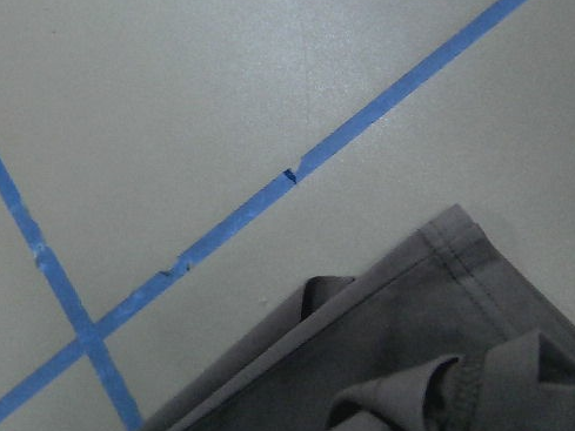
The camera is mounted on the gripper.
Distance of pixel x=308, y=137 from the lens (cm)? 27.7cm
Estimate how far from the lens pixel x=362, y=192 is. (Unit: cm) 25.9cm
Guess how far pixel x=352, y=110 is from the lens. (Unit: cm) 27.6cm
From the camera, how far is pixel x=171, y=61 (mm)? 316mm
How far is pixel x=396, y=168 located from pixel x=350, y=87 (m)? 0.053m
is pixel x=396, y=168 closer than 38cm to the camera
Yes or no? yes
